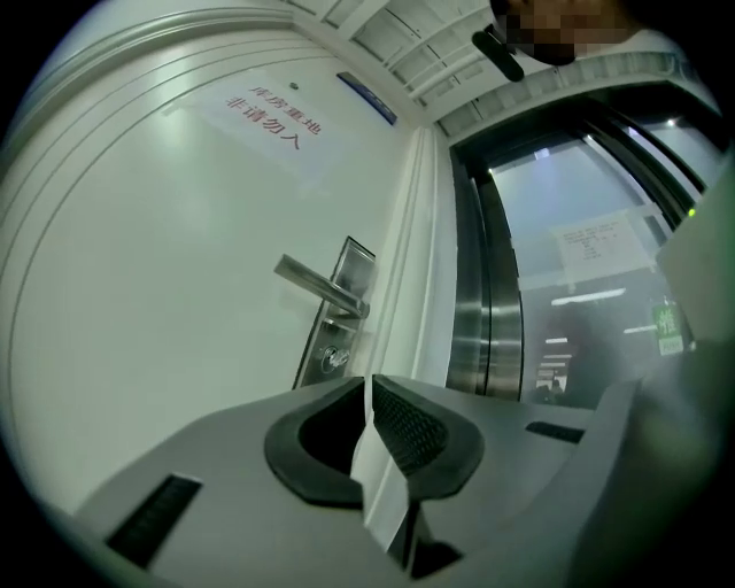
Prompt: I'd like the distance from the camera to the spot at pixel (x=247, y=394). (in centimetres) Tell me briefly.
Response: The camera is separated from the spot at pixel (x=247, y=394) by 16.7 centimetres.

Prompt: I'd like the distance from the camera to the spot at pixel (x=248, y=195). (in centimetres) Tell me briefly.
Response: The camera is separated from the spot at pixel (x=248, y=195) by 19.5 centimetres.

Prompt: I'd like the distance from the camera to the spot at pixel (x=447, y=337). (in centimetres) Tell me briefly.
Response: The camera is separated from the spot at pixel (x=447, y=337) by 43.7 centimetres.

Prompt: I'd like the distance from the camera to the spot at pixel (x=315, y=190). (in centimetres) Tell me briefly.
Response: The camera is separated from the spot at pixel (x=315, y=190) by 26.7 centimetres.

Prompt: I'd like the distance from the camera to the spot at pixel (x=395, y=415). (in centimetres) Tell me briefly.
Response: The camera is separated from the spot at pixel (x=395, y=415) by 8.3 centimetres.

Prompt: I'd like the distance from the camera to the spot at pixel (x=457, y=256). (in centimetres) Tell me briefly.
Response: The camera is separated from the spot at pixel (x=457, y=256) by 56.4 centimetres.

